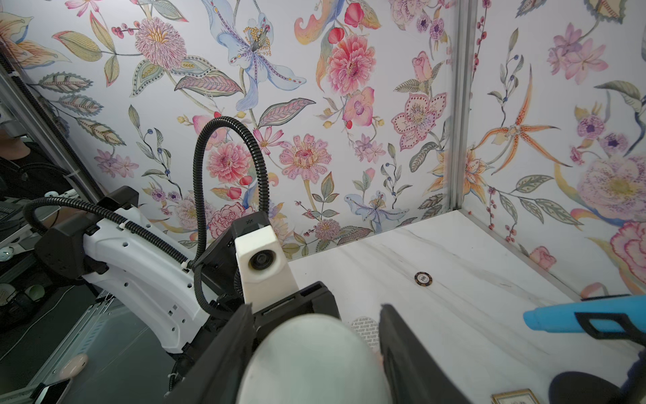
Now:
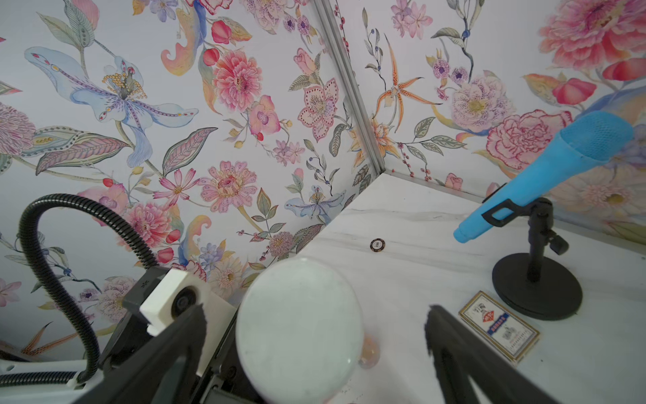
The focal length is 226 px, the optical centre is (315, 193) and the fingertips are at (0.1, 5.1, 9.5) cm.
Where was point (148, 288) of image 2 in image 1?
[248, 227]
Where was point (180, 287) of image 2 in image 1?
[268, 246]
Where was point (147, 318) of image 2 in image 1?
[236, 252]
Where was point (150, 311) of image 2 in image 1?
[239, 248]
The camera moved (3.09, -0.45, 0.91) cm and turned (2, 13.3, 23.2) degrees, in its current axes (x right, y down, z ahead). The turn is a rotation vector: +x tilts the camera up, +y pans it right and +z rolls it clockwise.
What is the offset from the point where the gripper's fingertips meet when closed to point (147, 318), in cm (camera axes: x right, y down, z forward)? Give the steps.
Match in image 1: (236, 252)
Lens distortion: small
With the camera's turn undone = (236, 252) rotated by (-2, -13.3, -23.2) degrees = (207, 308)
Disparity in x = 207 - 147 = 60 px
Pixels from centre = 207 - 315 = -108 px
Depth = (focal length × move right - pixels from centre × move ahead) / disparity = (226 × 3.09 - (-108) × 0.91) / 60 = (698.34 - (-98.28)) / 60 = 796.62 / 60 = 13.3 cm
Right of the camera ≈ -9.9 cm
Down from the camera ≈ 6.9 cm
Offset = (right, down, depth) - fingertips = (-9.9, 6.9, 13.3) - (0.1, 5.1, 9.5) = (-10.0, 1.8, 3.8) cm
Between the fingers? no
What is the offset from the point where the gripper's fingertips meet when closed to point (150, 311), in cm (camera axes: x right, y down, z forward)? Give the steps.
Match in image 1: (239, 248)
Lens distortion: small
With the camera's turn undone = (239, 248) rotated by (-2, -13.3, -23.2) degrees = (209, 302)
Disparity in x = 209 - 150 = 59 px
Pixels from centre = 209 - 315 = -106 px
Depth = (focal length × move right - pixels from centre × move ahead) / disparity = (226 × 3.09 - (-106) × 0.91) / 59 = (698.34 - (-96.46)) / 59 = 794.8 / 59 = 13.5 cm
Right of the camera ≈ -9.9 cm
Down from the camera ≈ 6.6 cm
Offset = (right, down, depth) - fingertips = (-9.9, 6.6, 13.5) - (0.1, 5.1, 9.5) = (-10.0, 1.5, 4.0) cm
Between the fingers? no
